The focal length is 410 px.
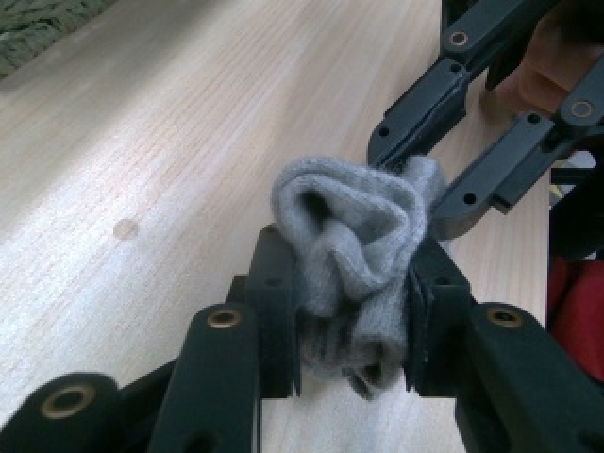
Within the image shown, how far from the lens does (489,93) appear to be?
22.3 cm

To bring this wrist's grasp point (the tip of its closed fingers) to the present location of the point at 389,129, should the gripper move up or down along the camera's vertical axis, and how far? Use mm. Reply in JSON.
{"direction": "up", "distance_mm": 35}

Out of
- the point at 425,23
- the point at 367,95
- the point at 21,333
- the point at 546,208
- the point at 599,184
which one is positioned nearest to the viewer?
the point at 21,333

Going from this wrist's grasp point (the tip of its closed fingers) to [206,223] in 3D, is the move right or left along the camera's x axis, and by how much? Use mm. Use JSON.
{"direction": "left", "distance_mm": 38}

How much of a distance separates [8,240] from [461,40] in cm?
13.1

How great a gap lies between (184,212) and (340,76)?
0.314 ft

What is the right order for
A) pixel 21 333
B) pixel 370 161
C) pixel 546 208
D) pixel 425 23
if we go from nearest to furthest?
pixel 21 333 < pixel 370 161 < pixel 546 208 < pixel 425 23

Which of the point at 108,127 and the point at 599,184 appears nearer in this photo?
the point at 108,127

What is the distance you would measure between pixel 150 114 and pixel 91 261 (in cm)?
5.0

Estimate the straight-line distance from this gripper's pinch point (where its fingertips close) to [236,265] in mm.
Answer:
29

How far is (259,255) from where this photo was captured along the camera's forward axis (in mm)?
82

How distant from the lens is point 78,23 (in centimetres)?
12.7

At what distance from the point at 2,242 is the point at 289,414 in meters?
0.082

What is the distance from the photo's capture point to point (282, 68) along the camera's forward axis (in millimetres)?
160

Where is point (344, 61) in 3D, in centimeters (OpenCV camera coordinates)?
(1.8, -7.2, 17.9)

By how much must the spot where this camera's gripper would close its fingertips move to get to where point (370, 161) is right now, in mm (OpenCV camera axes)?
(9, -26, 1)

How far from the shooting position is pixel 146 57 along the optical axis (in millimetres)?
135

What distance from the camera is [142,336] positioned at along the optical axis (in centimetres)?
10.0

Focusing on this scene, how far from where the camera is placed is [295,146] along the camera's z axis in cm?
14.6

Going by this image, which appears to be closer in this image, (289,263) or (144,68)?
(289,263)

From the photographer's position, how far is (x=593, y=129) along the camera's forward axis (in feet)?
0.342

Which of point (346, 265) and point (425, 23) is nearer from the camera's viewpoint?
point (346, 265)

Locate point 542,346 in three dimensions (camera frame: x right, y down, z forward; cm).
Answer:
(3.6, 1.8, 6.1)

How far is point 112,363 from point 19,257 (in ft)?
0.109

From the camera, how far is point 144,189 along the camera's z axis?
11.6cm

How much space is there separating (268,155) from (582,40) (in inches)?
4.48

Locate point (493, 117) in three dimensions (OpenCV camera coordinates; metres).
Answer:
(0.100, -0.057, 0.213)
